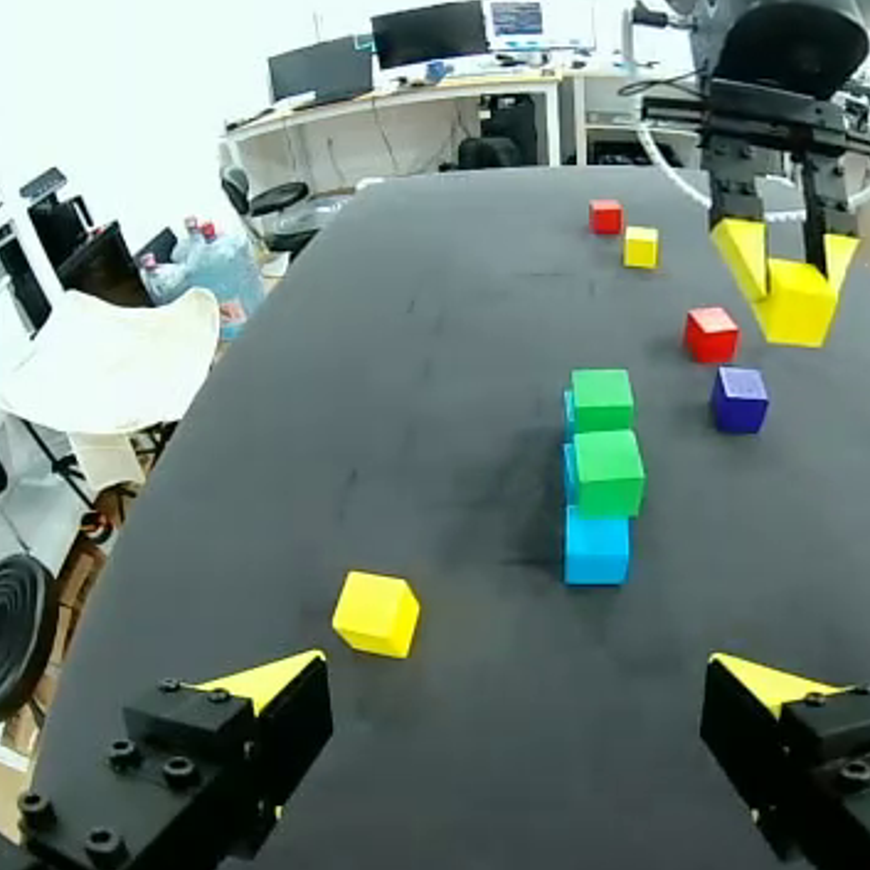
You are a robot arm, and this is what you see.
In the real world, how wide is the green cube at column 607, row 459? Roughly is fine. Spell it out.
three centimetres
